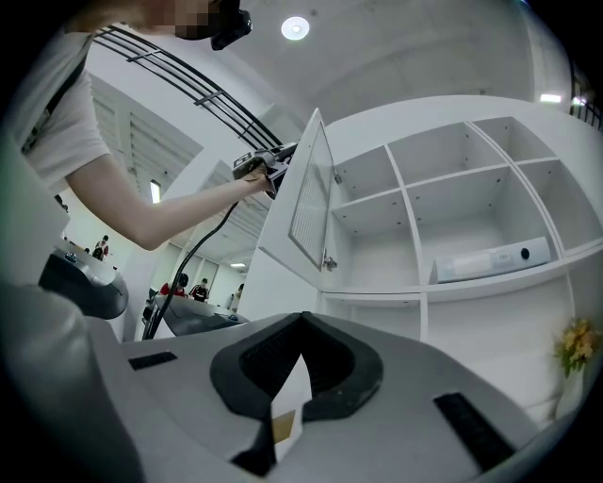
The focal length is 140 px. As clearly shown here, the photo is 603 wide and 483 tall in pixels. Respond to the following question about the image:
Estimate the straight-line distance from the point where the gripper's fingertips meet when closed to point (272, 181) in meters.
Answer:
0.242

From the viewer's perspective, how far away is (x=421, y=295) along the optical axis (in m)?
0.250

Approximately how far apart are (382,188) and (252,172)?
742 mm

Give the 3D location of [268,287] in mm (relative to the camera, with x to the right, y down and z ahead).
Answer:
(-242, 324, 990)

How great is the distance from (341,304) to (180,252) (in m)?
5.743

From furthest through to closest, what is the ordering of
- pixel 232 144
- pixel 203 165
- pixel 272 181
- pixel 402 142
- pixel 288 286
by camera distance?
1. pixel 232 144
2. pixel 203 165
3. pixel 288 286
4. pixel 402 142
5. pixel 272 181

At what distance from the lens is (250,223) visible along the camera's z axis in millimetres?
2701

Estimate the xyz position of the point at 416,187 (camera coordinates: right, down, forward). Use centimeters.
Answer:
(36.6, -17.6, 36.8)

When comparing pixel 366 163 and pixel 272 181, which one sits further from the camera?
pixel 366 163

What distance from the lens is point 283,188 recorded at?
0.783ft

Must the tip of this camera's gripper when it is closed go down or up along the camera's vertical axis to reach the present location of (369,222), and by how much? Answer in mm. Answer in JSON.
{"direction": "up", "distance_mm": 138}

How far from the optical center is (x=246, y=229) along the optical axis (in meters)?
2.950

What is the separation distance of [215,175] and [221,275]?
394.1cm

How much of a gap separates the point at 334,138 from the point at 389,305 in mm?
1806

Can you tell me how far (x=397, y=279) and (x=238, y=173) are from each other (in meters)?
0.634

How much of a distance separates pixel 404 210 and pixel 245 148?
1.813m

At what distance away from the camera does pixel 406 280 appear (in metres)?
0.465

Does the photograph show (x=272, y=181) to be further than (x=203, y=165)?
No

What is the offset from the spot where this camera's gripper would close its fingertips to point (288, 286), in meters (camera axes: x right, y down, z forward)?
(-0.079, 0.224, 0.766)

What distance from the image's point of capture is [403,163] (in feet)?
1.877

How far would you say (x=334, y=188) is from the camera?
0.608 meters

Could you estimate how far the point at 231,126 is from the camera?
1.590 metres

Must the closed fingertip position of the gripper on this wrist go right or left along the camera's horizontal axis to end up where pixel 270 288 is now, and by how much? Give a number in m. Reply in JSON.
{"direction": "left", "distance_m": 0.217}

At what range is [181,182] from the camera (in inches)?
39.47

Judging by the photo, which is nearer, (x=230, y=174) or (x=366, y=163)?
(x=366, y=163)

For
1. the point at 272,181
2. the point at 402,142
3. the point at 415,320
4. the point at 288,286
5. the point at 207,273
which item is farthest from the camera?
the point at 207,273

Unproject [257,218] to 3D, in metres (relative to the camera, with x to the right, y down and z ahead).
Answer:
(-0.820, -0.439, 2.525)
